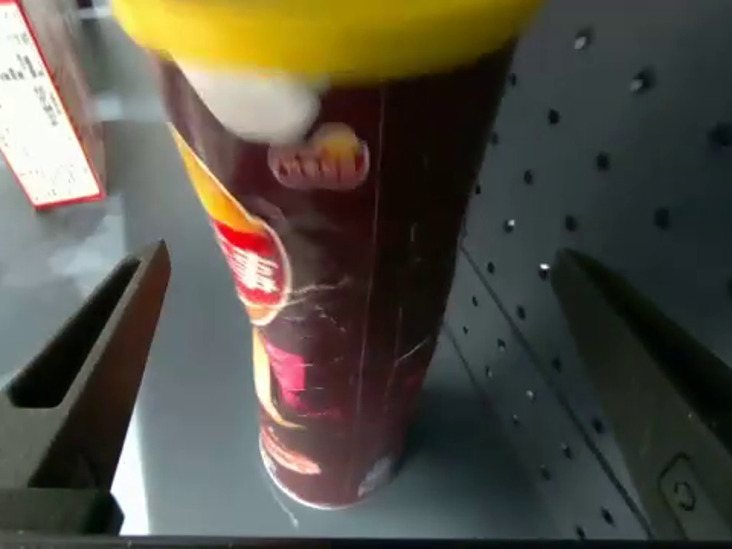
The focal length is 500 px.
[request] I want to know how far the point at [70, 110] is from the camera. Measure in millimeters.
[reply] 291 mm
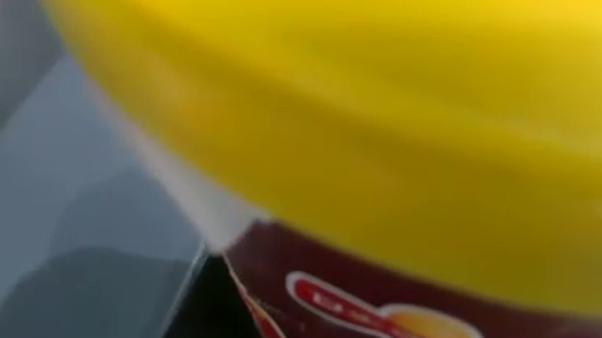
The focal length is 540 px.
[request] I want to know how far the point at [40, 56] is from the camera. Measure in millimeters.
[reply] 298 mm
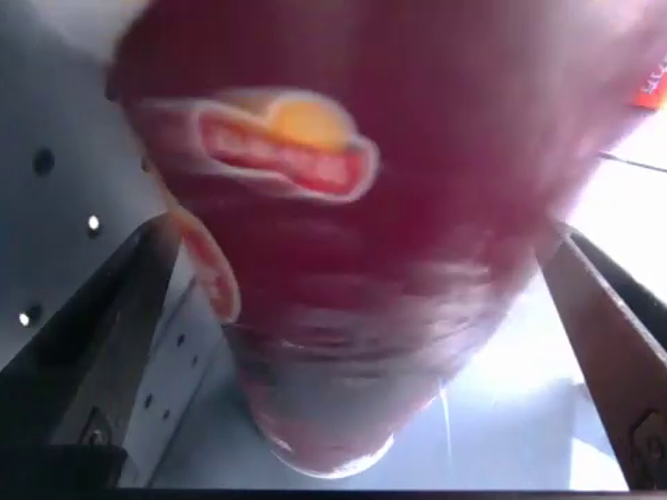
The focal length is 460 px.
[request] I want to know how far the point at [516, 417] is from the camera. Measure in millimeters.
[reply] 190 mm
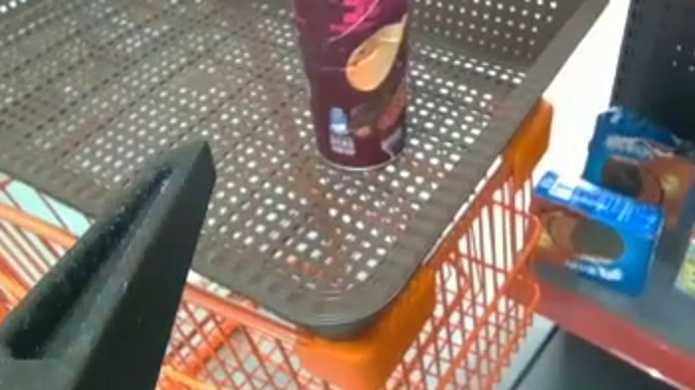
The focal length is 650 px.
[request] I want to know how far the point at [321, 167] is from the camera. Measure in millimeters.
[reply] 457 mm
